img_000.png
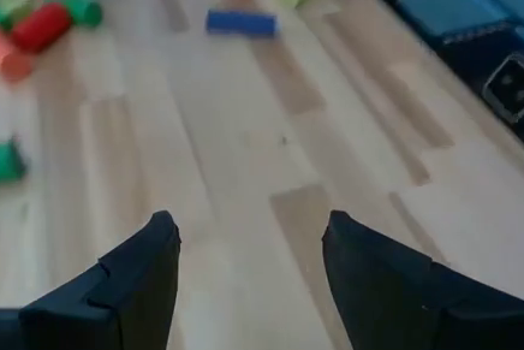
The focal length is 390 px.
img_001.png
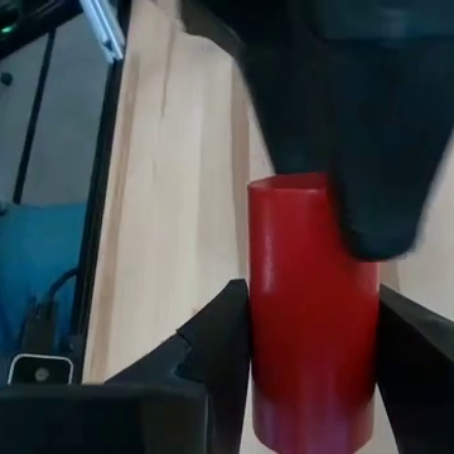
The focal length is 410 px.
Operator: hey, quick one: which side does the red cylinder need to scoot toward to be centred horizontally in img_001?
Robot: left
